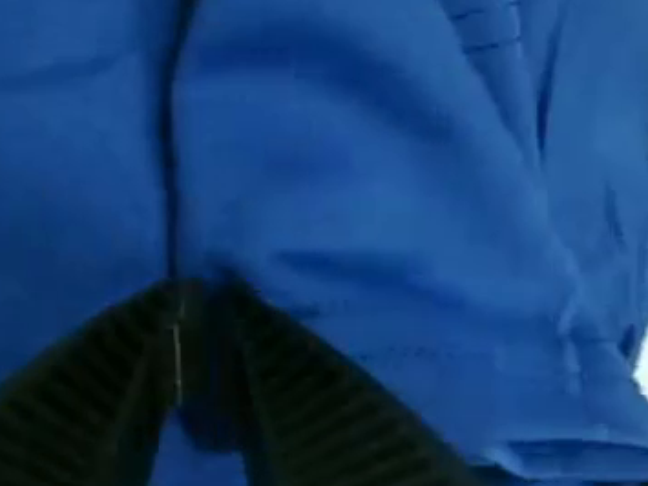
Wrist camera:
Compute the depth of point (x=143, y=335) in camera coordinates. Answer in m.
0.118 m
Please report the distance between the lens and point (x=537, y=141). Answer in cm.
16.3 cm
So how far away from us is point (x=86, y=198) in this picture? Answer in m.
0.143 m
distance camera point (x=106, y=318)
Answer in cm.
12.2 cm
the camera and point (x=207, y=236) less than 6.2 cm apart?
no
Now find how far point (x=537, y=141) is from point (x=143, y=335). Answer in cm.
8.7 cm
